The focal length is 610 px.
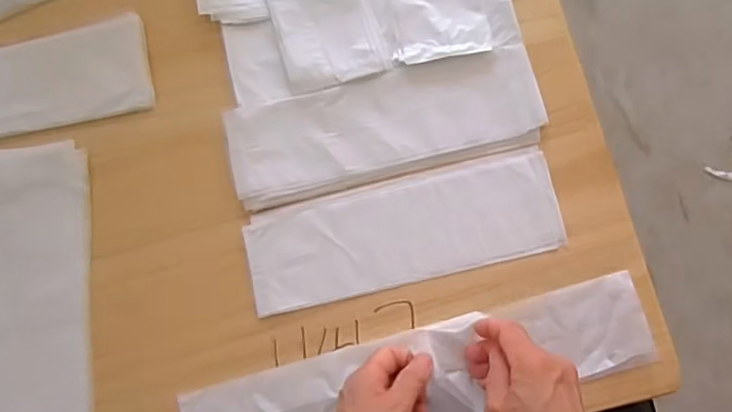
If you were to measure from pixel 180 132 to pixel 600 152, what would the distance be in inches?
13.98

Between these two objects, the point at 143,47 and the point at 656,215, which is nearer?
the point at 143,47

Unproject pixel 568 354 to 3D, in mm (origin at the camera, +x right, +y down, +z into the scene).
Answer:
(160, 117, 463)

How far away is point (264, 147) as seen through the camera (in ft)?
1.677

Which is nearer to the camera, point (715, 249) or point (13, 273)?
point (13, 273)

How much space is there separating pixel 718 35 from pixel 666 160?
230 mm

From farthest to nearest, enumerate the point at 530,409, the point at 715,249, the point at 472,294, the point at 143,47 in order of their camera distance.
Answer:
the point at 715,249, the point at 143,47, the point at 472,294, the point at 530,409

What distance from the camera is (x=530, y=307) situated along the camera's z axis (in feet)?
1.566

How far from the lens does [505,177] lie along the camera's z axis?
0.498 meters

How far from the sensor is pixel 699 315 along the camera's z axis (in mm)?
911

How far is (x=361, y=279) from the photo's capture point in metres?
0.491

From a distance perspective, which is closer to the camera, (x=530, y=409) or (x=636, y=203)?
(x=530, y=409)

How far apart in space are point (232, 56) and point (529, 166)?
0.885 ft

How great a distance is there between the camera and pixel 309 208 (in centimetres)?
50.4

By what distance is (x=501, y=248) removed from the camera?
0.487m

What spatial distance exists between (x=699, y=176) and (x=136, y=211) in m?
0.835

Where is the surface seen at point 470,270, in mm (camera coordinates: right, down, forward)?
(86, 53, 488)

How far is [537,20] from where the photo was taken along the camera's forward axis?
0.522 metres

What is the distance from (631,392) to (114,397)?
0.400 meters

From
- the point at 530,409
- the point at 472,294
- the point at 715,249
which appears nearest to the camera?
the point at 530,409

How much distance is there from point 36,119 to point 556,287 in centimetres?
44.9

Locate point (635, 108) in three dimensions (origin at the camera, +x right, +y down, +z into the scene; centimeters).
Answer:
(44.2, -15.7, 97.2)

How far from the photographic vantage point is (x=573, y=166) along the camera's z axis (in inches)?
19.44
